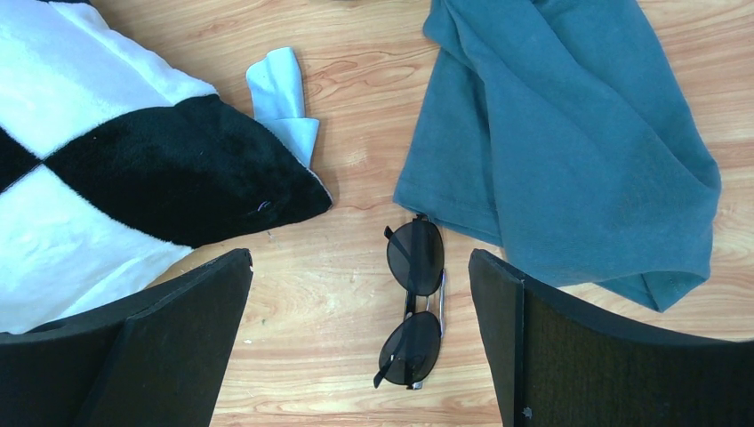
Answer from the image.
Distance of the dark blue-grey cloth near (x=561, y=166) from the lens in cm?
26.5 cm.
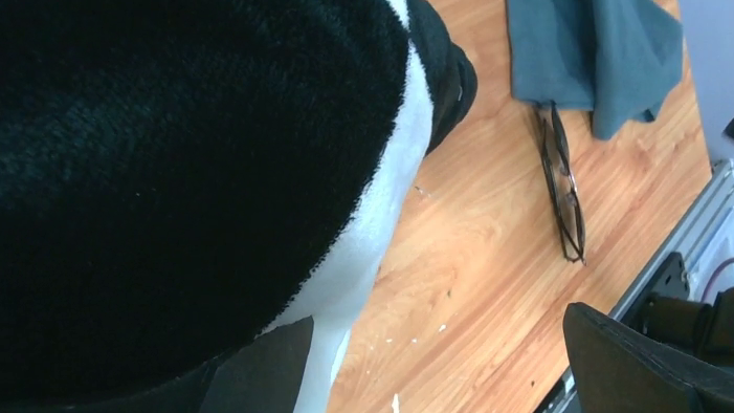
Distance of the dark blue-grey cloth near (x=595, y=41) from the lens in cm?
39.2 cm.
